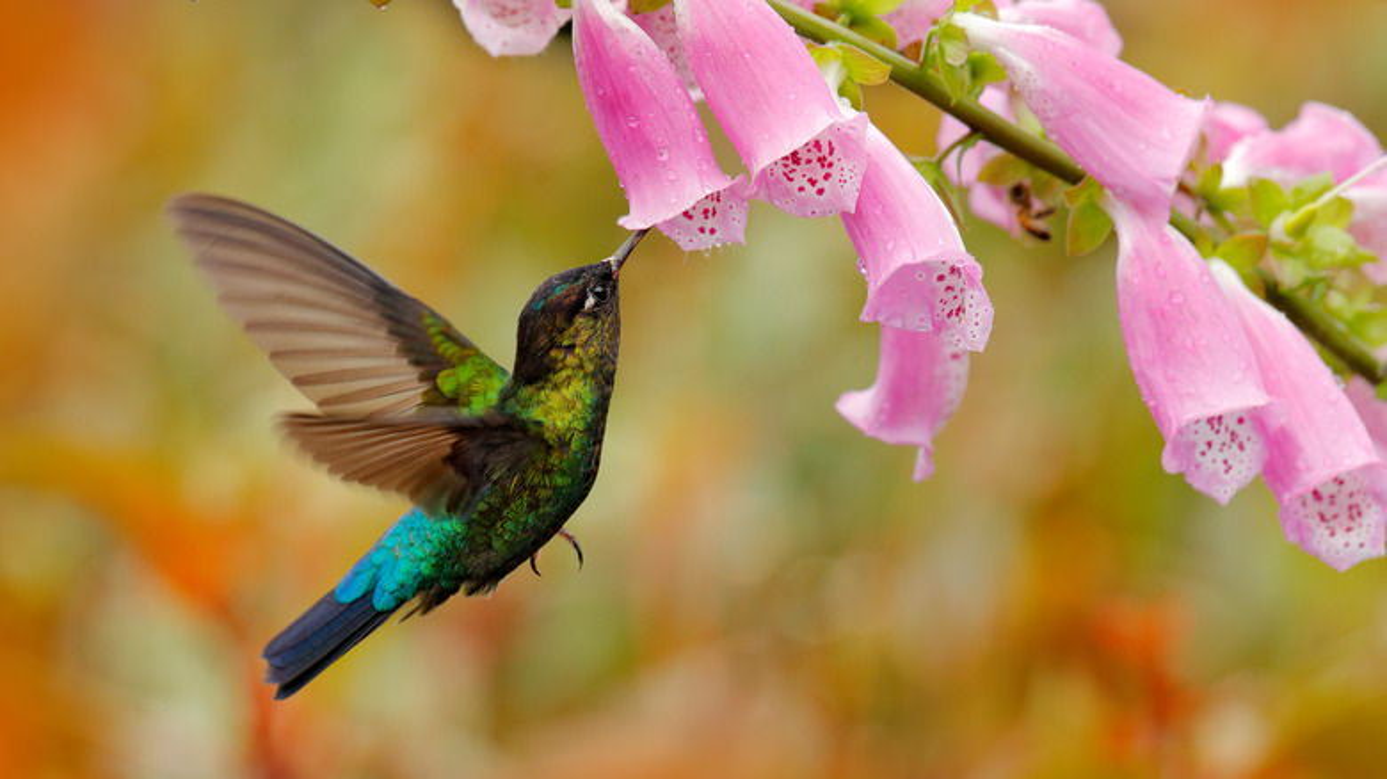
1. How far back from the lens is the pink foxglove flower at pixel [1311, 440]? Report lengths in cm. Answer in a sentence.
Looking through the camera, the pink foxglove flower at pixel [1311, 440] is about 26.6 cm away.
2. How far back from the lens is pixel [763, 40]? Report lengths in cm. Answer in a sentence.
Looking through the camera, pixel [763, 40] is about 24.5 cm away.
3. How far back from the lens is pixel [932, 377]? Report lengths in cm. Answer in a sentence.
Looking through the camera, pixel [932, 377] is about 29.1 cm away.
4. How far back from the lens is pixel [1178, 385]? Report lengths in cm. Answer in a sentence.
Looking through the camera, pixel [1178, 385] is about 26.4 cm away.
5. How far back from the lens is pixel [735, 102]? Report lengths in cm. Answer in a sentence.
Looking through the camera, pixel [735, 102] is about 24.7 cm away.
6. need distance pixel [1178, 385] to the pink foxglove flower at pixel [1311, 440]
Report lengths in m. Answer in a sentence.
Going straight from pixel [1178, 385] to the pink foxglove flower at pixel [1311, 440] covers 0.021 m.
